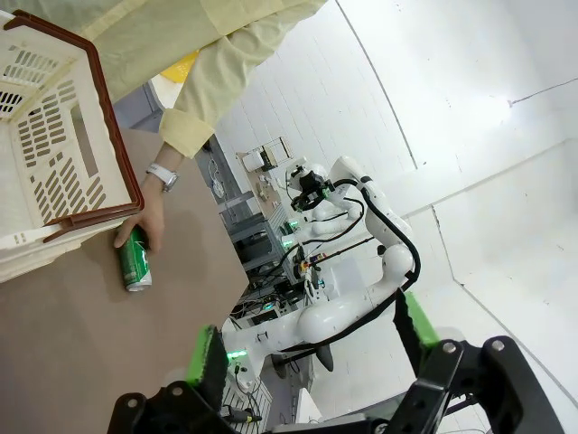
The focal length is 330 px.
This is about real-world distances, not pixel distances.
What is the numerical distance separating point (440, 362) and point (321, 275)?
10.545ft

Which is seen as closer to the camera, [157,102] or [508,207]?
[157,102]

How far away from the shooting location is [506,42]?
11.296ft

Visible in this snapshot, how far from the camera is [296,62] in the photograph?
13.743 feet

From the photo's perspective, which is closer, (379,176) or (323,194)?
(323,194)

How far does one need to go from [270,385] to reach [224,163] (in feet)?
10.40

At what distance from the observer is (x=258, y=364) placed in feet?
3.51

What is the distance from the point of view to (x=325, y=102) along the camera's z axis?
432.0 centimetres

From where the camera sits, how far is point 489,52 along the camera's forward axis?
3.58 m

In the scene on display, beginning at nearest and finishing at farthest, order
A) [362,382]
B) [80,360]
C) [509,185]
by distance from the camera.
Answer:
[80,360]
[362,382]
[509,185]

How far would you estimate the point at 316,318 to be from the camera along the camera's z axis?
3.146 feet

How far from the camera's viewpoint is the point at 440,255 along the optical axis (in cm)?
465.2

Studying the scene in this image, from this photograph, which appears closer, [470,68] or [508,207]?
[470,68]

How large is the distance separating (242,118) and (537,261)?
187.31 inches

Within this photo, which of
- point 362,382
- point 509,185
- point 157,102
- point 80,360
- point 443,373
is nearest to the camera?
point 443,373

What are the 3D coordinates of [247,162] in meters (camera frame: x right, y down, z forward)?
(-0.341, -0.505, 2.672)

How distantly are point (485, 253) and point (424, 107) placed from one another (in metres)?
2.44

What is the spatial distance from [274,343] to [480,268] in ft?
15.26

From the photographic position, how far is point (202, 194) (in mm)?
1110

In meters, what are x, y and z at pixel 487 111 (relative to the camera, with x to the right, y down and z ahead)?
(2.810, -1.580, 3.868)

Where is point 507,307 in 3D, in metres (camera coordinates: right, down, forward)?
(2.703, 1.048, 3.341)

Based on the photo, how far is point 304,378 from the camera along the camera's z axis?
13.337 ft

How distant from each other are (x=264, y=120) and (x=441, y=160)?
259.6 cm
